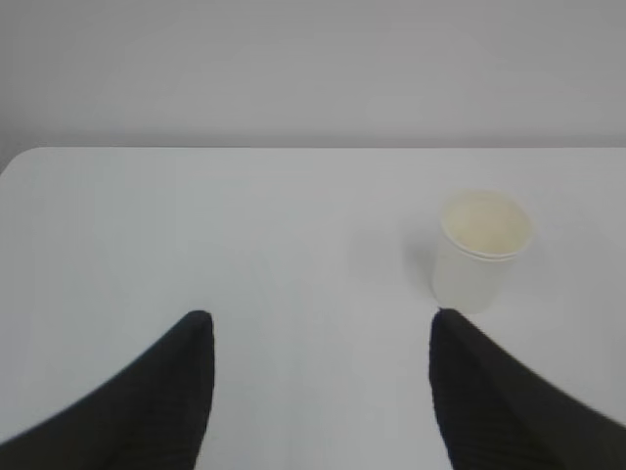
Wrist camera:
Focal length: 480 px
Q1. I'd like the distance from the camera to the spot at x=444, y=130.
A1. Its depth is about 22.8in.

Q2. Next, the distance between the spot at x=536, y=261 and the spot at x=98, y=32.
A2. roughly 19.1in

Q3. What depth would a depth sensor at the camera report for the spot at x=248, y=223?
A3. The depth is 19.0in.

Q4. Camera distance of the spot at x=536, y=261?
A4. 17.7in, roughly.

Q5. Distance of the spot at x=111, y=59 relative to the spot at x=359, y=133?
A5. Close to 11.2in.

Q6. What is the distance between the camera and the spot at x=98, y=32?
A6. It's 19.4in away.

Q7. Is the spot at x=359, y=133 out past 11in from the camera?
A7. yes

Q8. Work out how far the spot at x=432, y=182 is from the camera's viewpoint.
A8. 20.9in, roughly.

